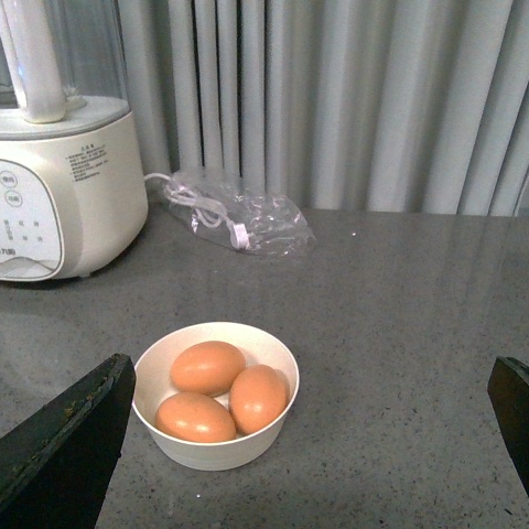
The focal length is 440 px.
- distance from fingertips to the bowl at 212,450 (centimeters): 19.8
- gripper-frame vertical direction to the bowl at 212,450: down
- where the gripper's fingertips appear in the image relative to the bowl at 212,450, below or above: above
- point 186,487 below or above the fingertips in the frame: below
